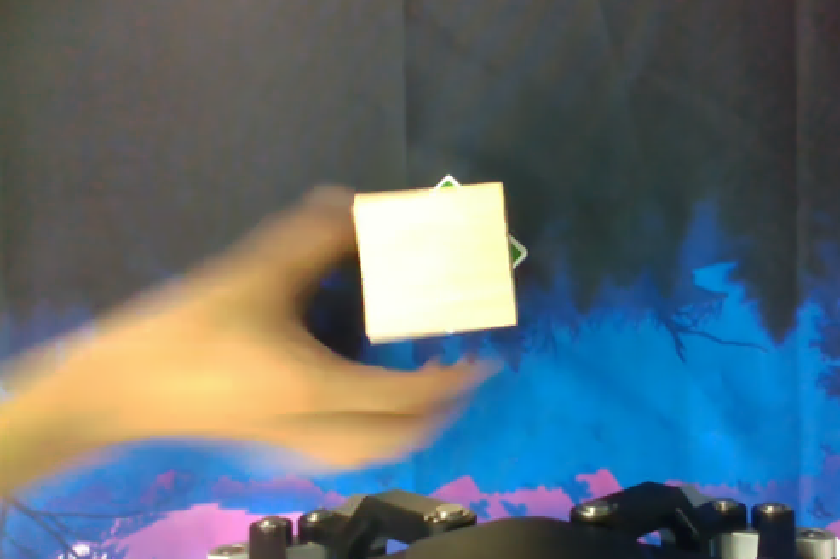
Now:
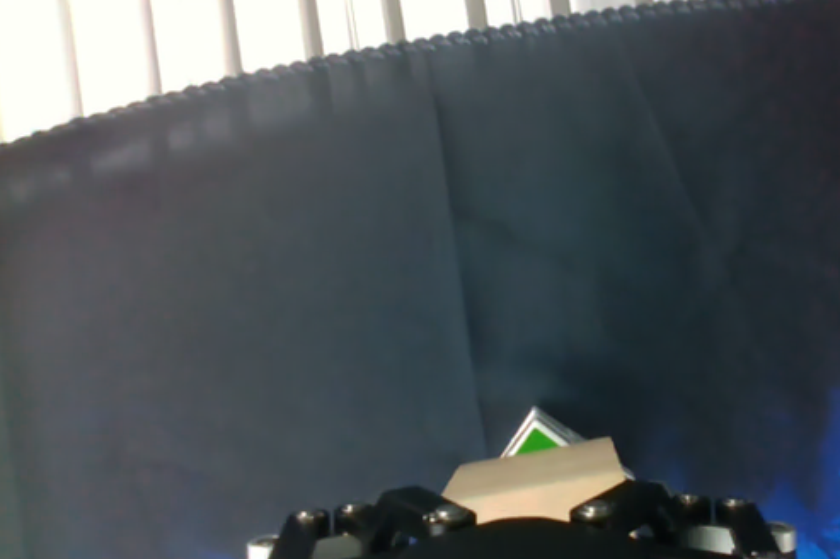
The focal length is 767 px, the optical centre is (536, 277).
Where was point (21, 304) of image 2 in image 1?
[22, 38]
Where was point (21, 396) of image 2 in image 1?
[14, 117]
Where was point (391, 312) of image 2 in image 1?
[340, 90]
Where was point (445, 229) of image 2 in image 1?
[396, 25]
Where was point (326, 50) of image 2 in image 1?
out of view
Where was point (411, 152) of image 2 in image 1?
out of view
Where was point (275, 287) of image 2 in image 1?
[244, 54]
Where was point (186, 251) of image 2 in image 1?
[171, 12]
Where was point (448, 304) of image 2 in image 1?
[391, 90]
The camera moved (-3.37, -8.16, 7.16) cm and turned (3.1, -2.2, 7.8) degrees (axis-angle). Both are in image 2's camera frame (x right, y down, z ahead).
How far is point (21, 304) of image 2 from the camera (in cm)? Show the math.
Match in image 1: (22, 38)
Lens distortion: small
Corrected for the turn = (22, 38) rotated by (-3.1, 2.2, -7.8) degrees = (46, 155)
Disparity in y = 155 - 304 = -149 px
Pixels from centre = 155 - 277 = -122 px
Depth = (focal length * move down - pixels from centre * move ahead) / disparity = (767 * (-8.16) - (-122) * 7.16) / (-149) = (-6258.72 - (-873.52)) / (-149) = -5385.2 / (-149) = 36.1 cm
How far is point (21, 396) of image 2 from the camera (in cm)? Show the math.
Match in image 1: (14, 117)
Lens distortion: small
Corrected for the turn = (14, 117) rotated by (-3.1, 2.2, -7.8) degrees = (46, 231)
Disparity in y = 231 - 396 = -165 px
Pixels from centre = 231 - 277 = -46 px
Depth = (focal length * move down - pixels from centre * move ahead) / disparity = (767 * (-8.16) - (-46) * 7.16) / (-165) = (-6258.72 - (-329.36)) / (-165) = -5929.36 / (-165) = 35.9 cm
